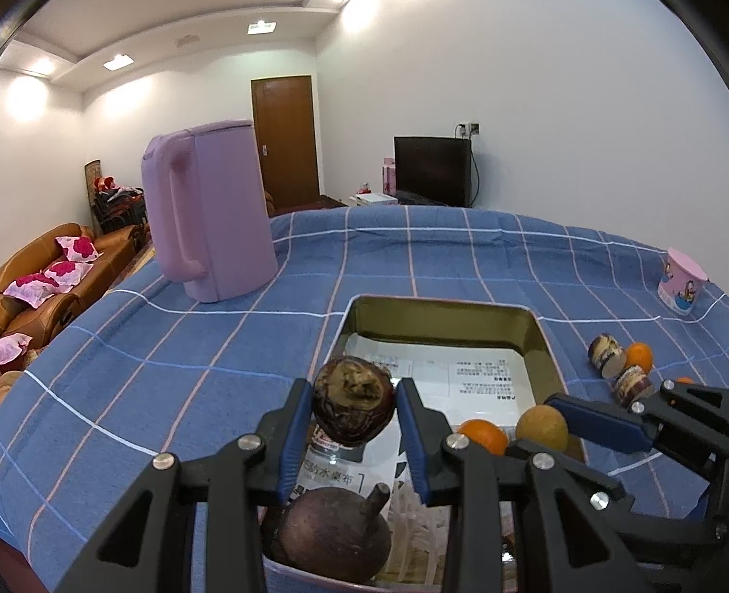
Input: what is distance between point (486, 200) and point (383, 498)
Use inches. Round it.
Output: 69 in
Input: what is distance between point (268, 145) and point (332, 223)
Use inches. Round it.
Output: 159 in
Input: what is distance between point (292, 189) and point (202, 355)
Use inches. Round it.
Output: 169 in
